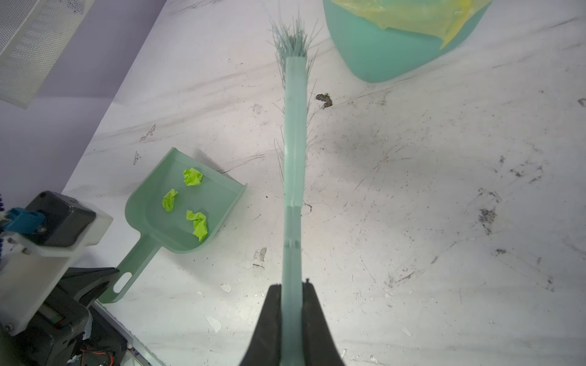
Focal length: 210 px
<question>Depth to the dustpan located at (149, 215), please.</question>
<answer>32.7 centimetres.</answer>
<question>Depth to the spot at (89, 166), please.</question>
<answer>46.6 centimetres.</answer>
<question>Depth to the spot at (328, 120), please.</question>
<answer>32.6 centimetres.</answer>
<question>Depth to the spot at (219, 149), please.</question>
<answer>37.2 centimetres.</answer>
